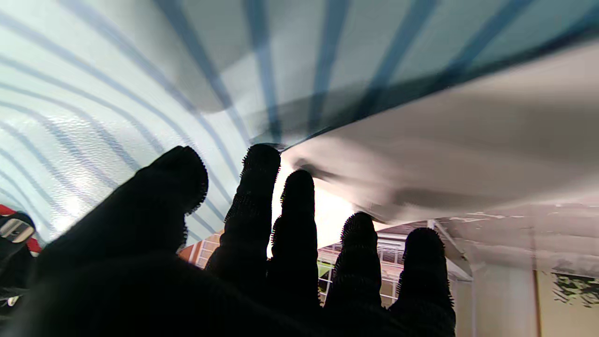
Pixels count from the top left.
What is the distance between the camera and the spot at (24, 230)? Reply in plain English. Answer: The spot at (24, 230) has a depth from the camera of 16.8cm.
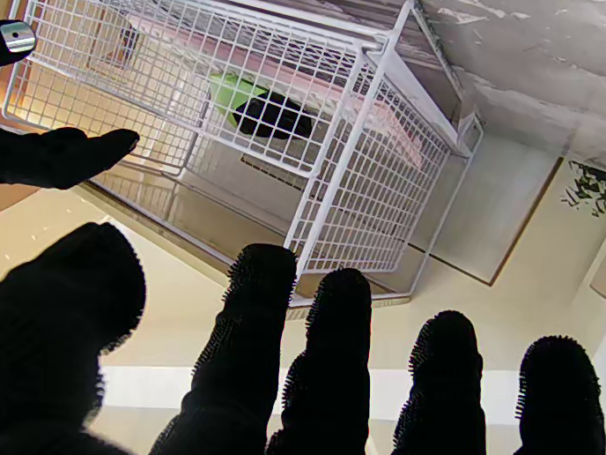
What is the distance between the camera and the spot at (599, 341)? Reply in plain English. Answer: The spot at (599, 341) has a depth from the camera of 42.4cm.
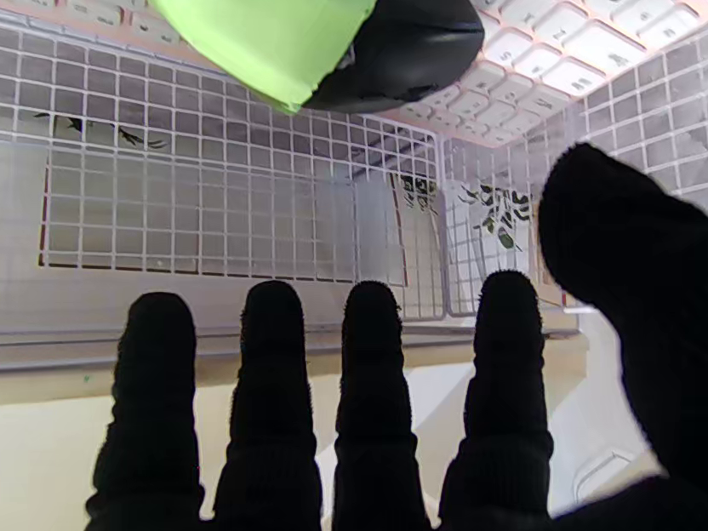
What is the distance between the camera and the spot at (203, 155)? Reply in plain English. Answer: The spot at (203, 155) has a depth from the camera of 43.7cm.
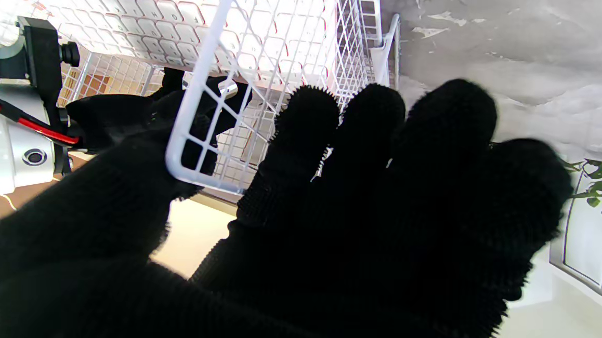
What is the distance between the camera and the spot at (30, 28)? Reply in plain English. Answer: The spot at (30, 28) has a depth from the camera of 16.3cm.
